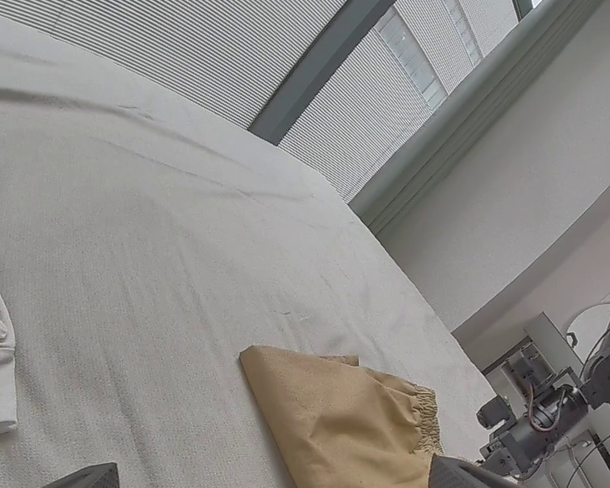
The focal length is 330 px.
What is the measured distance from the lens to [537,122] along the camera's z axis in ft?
5.825

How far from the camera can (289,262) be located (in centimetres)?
57.5

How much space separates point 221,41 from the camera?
1159mm

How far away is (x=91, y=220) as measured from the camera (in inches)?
12.25

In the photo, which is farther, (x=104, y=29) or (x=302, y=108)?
(x=302, y=108)

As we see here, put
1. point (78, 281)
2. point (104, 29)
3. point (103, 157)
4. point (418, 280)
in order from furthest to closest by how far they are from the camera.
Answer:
point (418, 280) > point (104, 29) > point (103, 157) > point (78, 281)

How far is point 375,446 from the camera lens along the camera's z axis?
29.5 centimetres

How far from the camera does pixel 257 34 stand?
121.7 cm

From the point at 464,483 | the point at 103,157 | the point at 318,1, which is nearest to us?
the point at 464,483

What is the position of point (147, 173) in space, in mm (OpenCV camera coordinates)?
(-232, -111, 465)

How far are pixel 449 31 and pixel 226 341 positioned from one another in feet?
6.099

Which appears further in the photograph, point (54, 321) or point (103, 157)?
point (103, 157)

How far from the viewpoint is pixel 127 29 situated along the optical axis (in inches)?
37.08

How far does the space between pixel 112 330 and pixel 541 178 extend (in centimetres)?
218.1

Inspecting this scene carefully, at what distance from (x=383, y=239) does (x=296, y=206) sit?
56.67 inches

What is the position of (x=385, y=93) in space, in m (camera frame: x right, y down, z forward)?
(0.403, -0.748, 1.604)

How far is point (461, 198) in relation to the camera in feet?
6.480

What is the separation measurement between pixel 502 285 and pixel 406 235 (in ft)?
2.157

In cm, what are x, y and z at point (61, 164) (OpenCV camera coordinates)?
(-28.9, -10.7, 33.9)

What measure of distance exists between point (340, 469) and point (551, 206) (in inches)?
79.98

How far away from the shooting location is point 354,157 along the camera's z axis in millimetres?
1797

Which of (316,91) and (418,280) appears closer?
(316,91)

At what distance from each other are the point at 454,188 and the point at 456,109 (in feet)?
1.637
